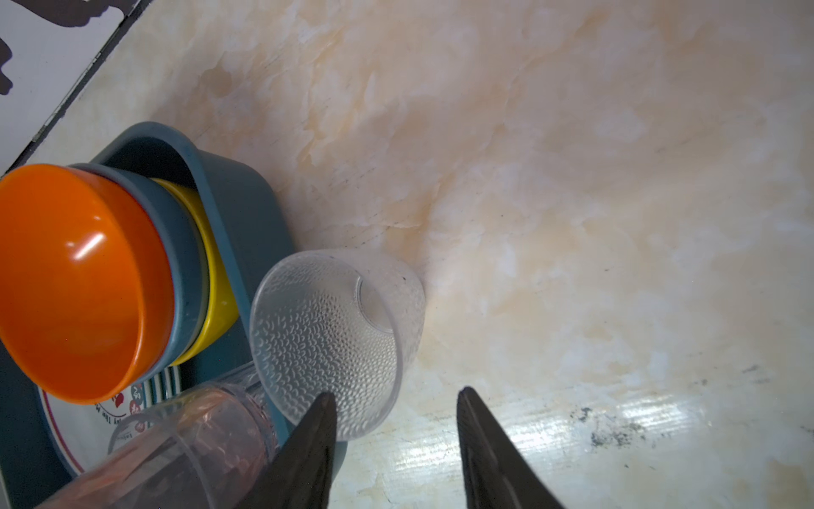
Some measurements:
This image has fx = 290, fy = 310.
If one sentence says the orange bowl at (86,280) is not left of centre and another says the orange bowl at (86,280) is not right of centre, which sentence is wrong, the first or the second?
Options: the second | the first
the first
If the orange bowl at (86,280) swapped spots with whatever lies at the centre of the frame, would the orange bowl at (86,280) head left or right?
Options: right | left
right
